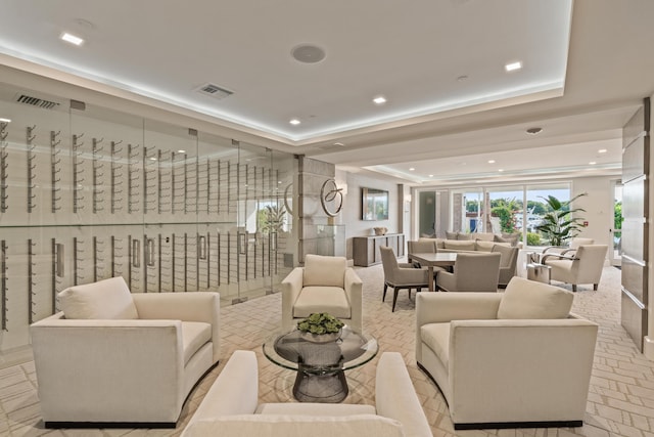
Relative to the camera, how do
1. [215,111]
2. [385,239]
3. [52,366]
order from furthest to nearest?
1. [385,239]
2. [215,111]
3. [52,366]

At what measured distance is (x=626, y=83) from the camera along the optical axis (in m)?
2.83

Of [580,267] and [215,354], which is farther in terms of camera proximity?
[580,267]

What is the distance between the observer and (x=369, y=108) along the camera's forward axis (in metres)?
4.17

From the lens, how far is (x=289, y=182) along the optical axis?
6.25 m

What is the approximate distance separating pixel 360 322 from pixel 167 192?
310cm

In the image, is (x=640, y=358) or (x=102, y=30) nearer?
(x=102, y=30)

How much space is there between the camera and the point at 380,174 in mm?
8836

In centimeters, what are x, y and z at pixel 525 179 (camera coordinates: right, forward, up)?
(596, 962, 116)

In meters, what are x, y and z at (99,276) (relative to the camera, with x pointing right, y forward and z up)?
(-2.66, 3.75, -0.68)

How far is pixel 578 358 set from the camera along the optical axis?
6.38 ft

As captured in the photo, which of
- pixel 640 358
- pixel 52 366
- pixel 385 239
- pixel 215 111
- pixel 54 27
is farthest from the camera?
pixel 385 239

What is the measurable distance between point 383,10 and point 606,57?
5.64 feet

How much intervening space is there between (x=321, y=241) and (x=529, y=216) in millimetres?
7406

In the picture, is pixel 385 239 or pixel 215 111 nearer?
pixel 215 111

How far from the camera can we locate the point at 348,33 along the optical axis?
97.7 inches

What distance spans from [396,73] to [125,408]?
3.44m

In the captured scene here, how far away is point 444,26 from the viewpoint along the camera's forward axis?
2379mm

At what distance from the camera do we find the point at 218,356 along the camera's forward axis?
2.79 meters

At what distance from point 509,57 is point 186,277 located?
4.63 m

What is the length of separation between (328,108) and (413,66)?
56.5 inches

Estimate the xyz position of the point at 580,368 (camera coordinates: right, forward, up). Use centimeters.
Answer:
(154, 195, -91)

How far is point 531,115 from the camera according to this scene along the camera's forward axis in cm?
372
